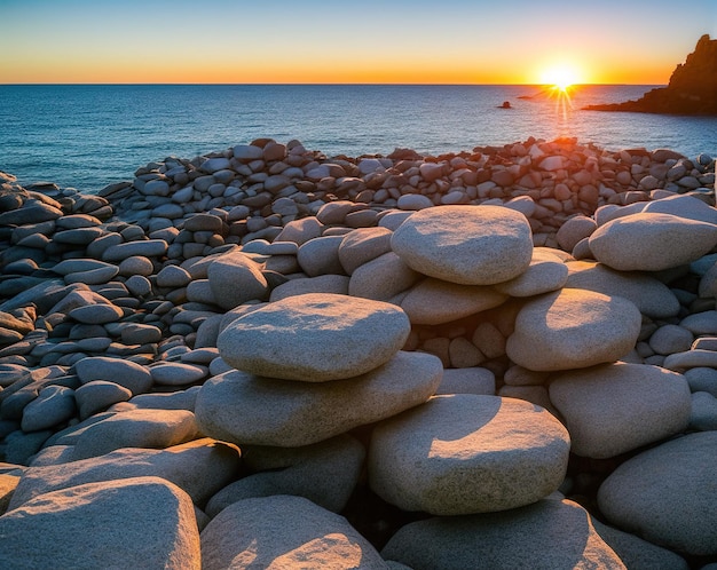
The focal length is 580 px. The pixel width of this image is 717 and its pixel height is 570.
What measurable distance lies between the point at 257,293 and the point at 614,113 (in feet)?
175

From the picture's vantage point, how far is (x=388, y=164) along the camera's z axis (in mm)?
11164

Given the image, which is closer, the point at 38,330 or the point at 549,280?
the point at 549,280

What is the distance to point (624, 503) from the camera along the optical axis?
2.57m

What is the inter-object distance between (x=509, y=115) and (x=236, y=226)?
44.3 meters

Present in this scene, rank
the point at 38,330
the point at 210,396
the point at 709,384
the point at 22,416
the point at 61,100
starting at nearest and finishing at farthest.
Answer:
1. the point at 210,396
2. the point at 709,384
3. the point at 22,416
4. the point at 38,330
5. the point at 61,100

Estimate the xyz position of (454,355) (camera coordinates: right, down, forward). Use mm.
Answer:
(647, 476, 3928)

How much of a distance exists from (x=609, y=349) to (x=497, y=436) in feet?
3.74

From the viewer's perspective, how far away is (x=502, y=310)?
12.8ft

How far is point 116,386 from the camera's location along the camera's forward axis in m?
3.98

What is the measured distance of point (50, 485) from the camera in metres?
2.34

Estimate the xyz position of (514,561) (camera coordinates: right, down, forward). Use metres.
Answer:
(0.56, 1.00, 2.09)

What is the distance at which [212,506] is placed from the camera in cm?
248

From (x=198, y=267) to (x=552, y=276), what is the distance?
4128 millimetres

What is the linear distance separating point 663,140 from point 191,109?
4641cm

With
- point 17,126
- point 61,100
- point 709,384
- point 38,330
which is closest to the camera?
point 709,384

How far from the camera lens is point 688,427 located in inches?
120

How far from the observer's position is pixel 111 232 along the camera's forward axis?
8.27m

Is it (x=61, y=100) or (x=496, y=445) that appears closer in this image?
(x=496, y=445)

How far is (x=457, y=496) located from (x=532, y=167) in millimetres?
7830

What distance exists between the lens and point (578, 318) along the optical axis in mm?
3277

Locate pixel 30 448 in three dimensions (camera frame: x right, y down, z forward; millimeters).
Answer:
(-2114, 1051, 3742)

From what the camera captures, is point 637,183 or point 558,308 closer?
point 558,308
